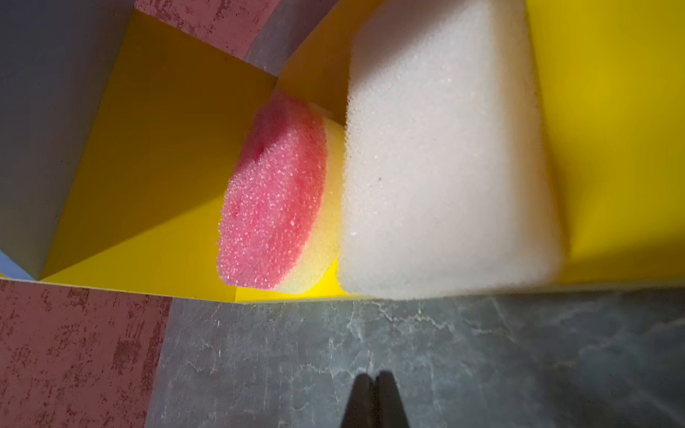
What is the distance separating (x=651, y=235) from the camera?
78mm

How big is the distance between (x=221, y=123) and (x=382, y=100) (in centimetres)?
21.8

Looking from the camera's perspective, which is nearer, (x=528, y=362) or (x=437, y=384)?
(x=528, y=362)

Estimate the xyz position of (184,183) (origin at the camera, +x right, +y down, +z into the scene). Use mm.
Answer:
(-121, -23, 291)

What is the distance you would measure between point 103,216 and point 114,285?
44mm

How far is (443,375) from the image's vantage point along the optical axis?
133mm

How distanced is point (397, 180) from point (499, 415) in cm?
7.5

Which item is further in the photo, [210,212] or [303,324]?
[210,212]

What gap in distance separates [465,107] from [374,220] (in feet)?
0.148

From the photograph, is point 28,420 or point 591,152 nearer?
point 591,152

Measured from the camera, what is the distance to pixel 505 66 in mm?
92

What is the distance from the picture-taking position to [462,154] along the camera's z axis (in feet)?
0.312

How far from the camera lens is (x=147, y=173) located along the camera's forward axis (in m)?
0.278

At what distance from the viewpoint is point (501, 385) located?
0.374 feet

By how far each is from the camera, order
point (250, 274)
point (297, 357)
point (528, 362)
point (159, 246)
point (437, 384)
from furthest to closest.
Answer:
point (159, 246)
point (297, 357)
point (250, 274)
point (437, 384)
point (528, 362)

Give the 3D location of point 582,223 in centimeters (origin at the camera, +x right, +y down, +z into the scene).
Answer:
(6.3, 0.2, 9.1)

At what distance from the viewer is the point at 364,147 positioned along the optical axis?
0.136 meters

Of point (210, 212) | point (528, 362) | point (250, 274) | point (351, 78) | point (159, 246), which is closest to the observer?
point (528, 362)

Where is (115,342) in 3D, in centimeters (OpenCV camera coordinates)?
(-32.7, 17.2, 56.6)

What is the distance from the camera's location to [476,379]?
122 millimetres

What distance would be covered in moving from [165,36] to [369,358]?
11.25 inches

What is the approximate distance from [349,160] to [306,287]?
0.084 metres

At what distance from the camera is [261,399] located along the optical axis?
0.249 meters
